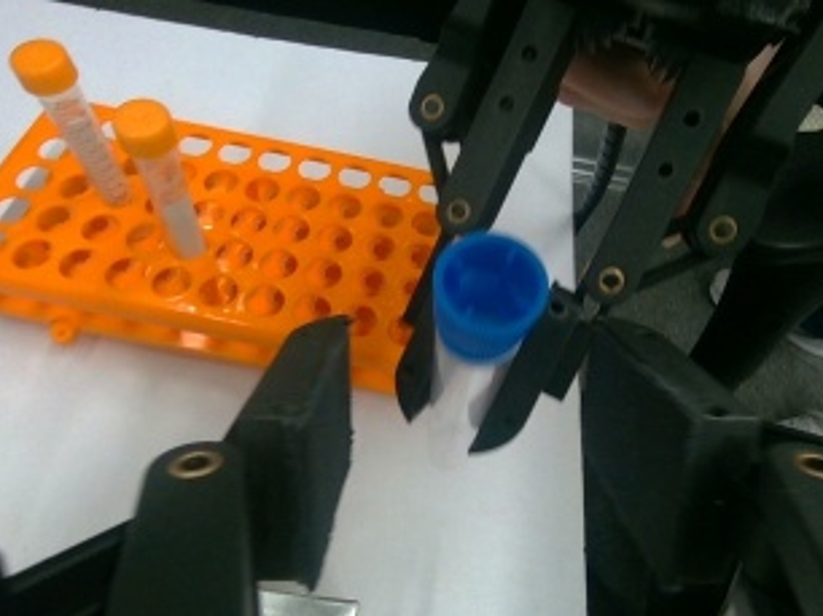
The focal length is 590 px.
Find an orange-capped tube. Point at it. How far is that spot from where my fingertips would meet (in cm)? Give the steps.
Where the fingertips would meet: pixel (466, 361), depth ~ 11.4 cm
Orange-capped tube: pixel (41, 65), depth ~ 22.0 cm
Ahead = object depth - fingertip depth = 22.0 - 11.4 = 10.6 cm
Right of the fingertips ~ -15.3 cm
Down from the fingertips ~ -10.5 cm
Distance = sqrt(ahead**2 + right**2 + down**2) = sqrt(10.6**2 + (-15.3)**2 + (-10.5)**2) = 21.4 cm
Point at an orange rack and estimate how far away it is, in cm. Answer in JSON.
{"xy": [316, 216], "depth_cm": 30.1}
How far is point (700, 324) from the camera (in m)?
1.17
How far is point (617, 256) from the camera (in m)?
0.12
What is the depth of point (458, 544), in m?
0.27
